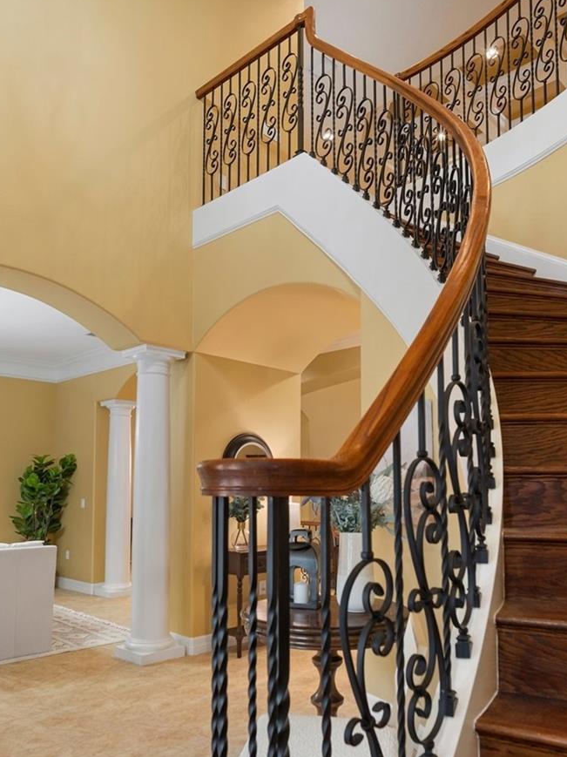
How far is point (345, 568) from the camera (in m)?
2.926
